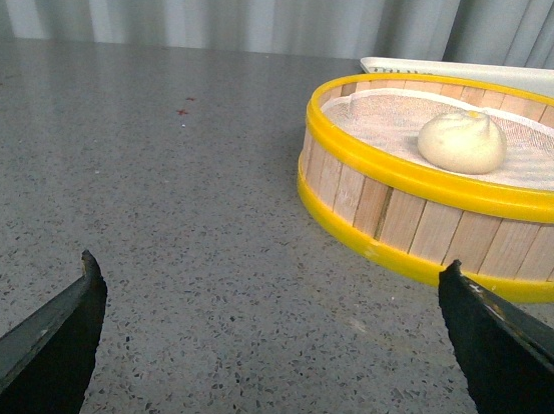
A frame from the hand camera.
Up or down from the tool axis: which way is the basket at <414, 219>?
down

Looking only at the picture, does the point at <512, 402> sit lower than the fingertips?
yes

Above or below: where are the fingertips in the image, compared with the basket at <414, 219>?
below

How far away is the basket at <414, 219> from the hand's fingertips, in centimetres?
~14.7 cm

